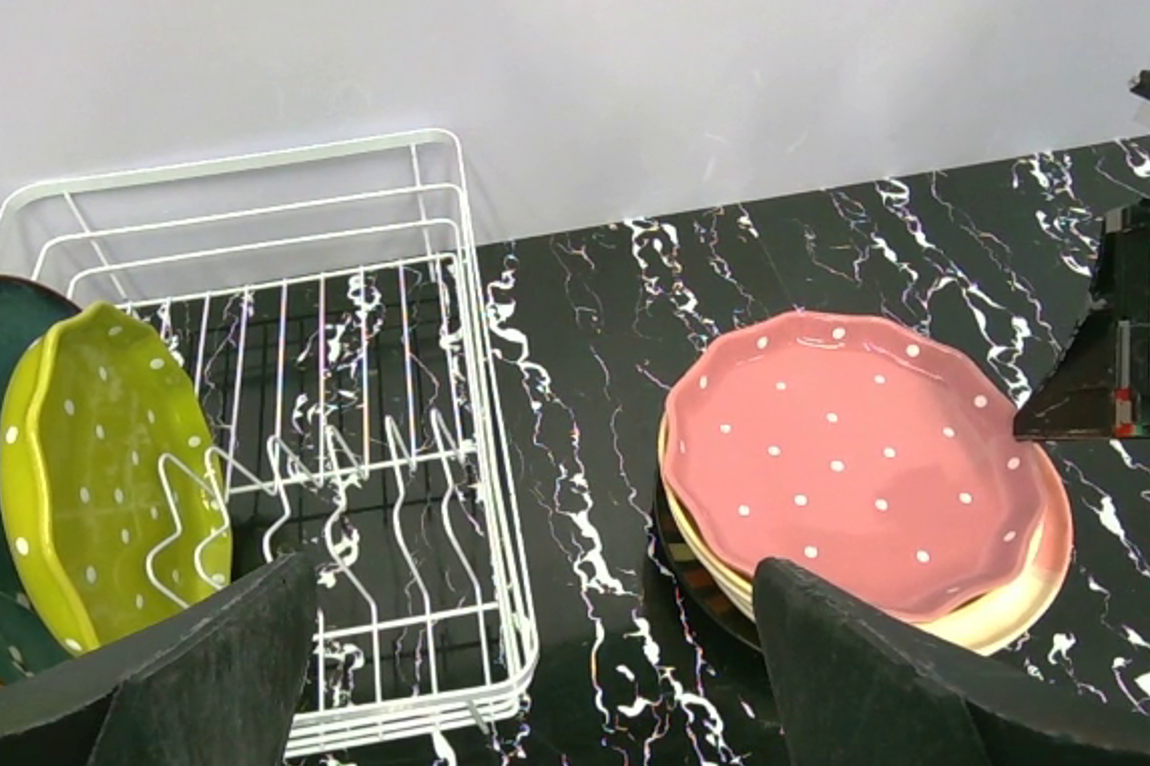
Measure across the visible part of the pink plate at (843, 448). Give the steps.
Physical span ≈ 19.7 cm
Edges: (668, 407), (1041, 509)
Span in the image = √((1041 - 668)² + (509 - 407)²) = 387 px
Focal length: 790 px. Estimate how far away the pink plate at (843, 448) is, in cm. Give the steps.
Depth = focal length × physical span / span in the image = 790 × 19.7 / 387 = 40.2 cm
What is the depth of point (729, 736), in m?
0.42
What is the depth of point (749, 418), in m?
0.44
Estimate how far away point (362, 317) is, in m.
0.60
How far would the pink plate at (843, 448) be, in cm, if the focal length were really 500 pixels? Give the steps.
Depth = focal length × physical span / span in the image = 500 × 19.7 / 387 = 25.5 cm
